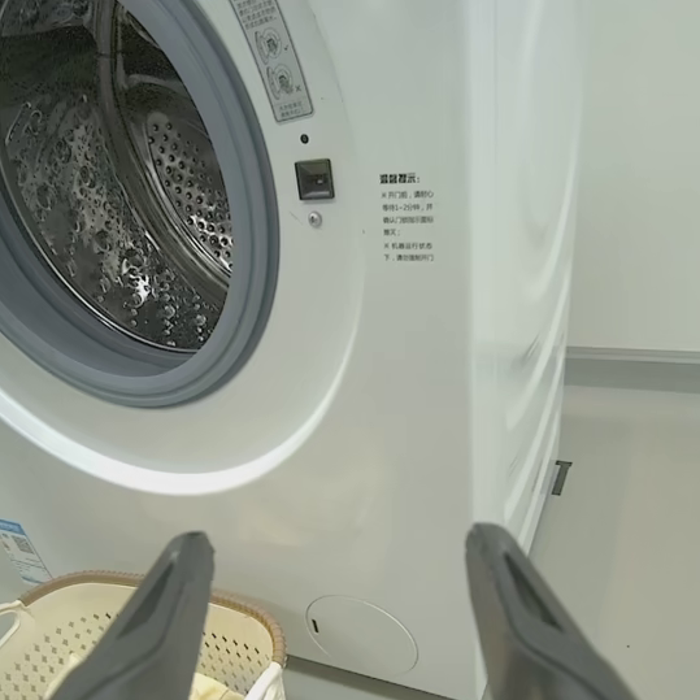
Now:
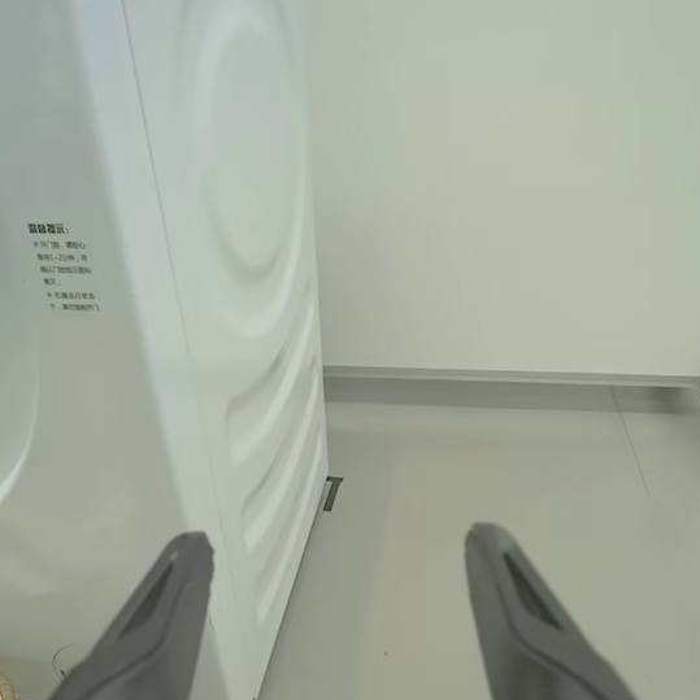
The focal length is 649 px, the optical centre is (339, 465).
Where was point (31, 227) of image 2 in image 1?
[383, 178]
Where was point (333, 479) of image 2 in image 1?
[562, 463]
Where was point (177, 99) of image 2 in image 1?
[517, 47]
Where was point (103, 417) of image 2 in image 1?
[412, 371]
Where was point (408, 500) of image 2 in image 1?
[646, 490]
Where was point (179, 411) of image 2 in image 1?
[484, 369]
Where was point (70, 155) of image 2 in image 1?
[434, 101]
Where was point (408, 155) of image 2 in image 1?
[672, 117]
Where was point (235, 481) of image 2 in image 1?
[508, 448]
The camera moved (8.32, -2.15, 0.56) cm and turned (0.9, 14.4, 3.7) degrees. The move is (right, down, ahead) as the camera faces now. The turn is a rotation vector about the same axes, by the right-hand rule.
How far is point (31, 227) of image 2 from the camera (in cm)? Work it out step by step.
Same point in image 1: (383, 178)
Lens distortion: small
With the camera's turn undone = (383, 178) rotated by (-0.9, -14.4, -3.7) degrees = (200, 188)
Disparity in x = 200 - 31 = 169 px
Pixels from centre = 200 - 339 = -139 px
Depth = (focal length · move right - pixels from centre · move ahead) / disparity = (649 · 8.32 - (-139) · 0.56) / 169 = (5399.68 - (-77.84)) / 169 = 5477.52 / 169 = 32.4 cm
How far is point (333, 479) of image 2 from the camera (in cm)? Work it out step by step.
Same point in image 1: (562, 463)
Lens distortion: small
With the camera's turn undone = (562, 463) rotated by (-0.9, -14.4, -3.7) degrees = (391, 465)
Disparity in x = 391 - 333 = 58 px
Pixels from centre = 391 - 339 = 52 px
Depth = (focal length · move right - pixels from centre · move ahead) / disparity = (649 · 8.32 - 52 · 0.56) / 58 = (5399.68 - 29.12) / 58 = 5370.56 / 58 = 92.6 cm
